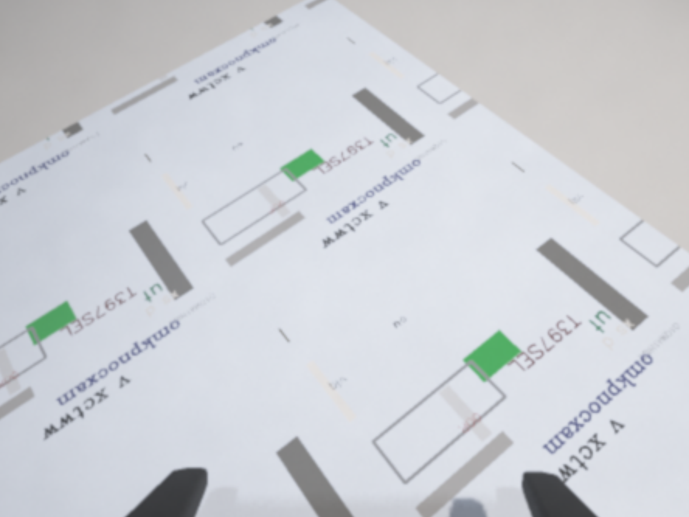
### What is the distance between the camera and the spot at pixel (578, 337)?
~0.172 m

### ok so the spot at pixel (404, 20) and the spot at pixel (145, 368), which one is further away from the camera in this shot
the spot at pixel (404, 20)

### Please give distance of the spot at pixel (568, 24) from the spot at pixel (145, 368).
~0.207 m

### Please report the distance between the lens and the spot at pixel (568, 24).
~0.246 m

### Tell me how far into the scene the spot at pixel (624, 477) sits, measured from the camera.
~0.152 m

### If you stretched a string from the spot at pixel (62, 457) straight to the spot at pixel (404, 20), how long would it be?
~0.207 m

